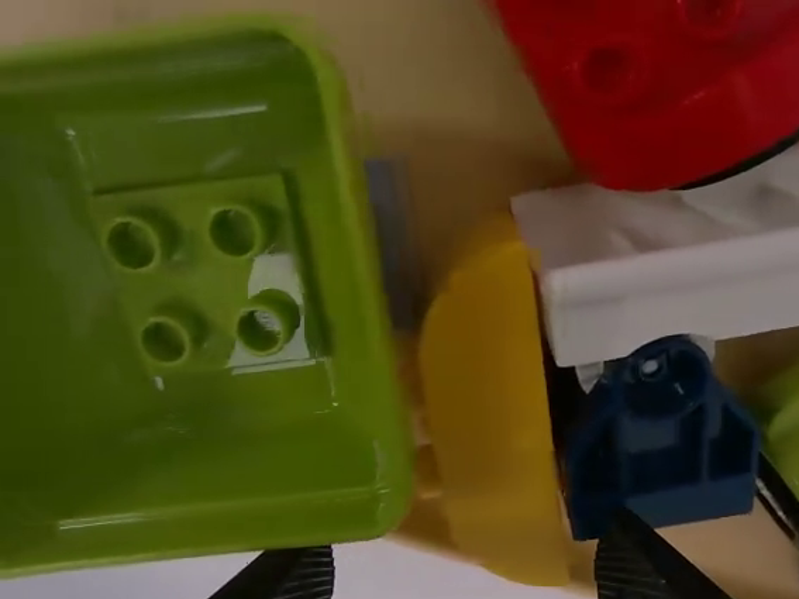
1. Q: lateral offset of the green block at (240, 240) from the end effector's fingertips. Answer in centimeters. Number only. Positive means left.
3.8
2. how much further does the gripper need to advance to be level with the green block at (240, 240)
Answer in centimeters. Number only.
2.1
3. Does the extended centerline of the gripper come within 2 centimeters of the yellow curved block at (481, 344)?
no
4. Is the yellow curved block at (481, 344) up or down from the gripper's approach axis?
up
